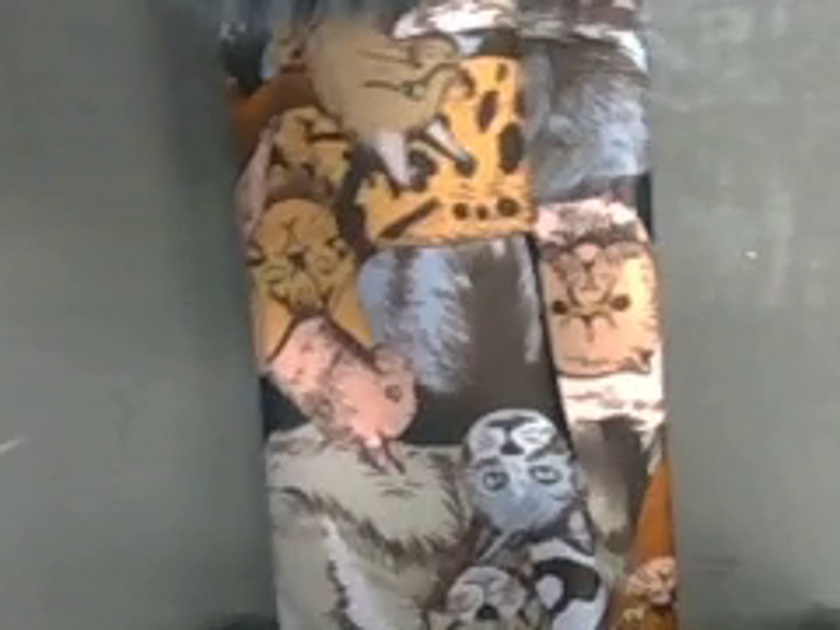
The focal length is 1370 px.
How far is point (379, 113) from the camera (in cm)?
13.0
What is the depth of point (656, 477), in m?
0.135
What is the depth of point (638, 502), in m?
0.134
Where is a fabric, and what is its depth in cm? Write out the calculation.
Pixel: (446, 187)
Endpoints: (268, 430), (663, 407)
Apparent span = √((663 − 268)² + (430 − 407)²) = 396 px
Actual span ≈ 3.9 cm
Distance from the camera = focal length × actual span / apparent span = 1370 × 3.9 / 396 = 13.5 cm
